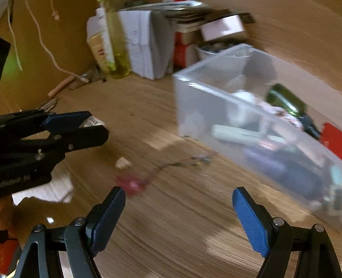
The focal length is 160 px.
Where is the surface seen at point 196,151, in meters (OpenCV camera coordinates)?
(0.027, 0.014, 0.168)

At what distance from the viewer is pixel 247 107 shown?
0.322 feet

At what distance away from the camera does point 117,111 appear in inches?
8.96

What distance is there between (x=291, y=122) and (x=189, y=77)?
0.423 ft

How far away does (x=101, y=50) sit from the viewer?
276mm

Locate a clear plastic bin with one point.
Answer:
[206, 106]

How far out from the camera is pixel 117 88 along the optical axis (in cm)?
27.7

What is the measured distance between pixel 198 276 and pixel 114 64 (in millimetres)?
346

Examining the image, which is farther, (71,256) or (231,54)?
(231,54)

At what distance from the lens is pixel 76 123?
15.0 centimetres

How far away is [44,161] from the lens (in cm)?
7.4

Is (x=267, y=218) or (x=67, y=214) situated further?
(x=67, y=214)

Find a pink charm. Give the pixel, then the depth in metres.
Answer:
(135, 182), 0.149 metres

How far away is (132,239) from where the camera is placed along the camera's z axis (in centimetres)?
11.3

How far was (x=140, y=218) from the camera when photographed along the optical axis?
0.125 meters

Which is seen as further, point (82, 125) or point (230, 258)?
point (82, 125)

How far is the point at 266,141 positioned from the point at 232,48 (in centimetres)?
14.2

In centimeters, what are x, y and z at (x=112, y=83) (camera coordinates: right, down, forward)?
(-12.1, -11.5, 29.5)

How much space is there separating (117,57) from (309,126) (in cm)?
34.2
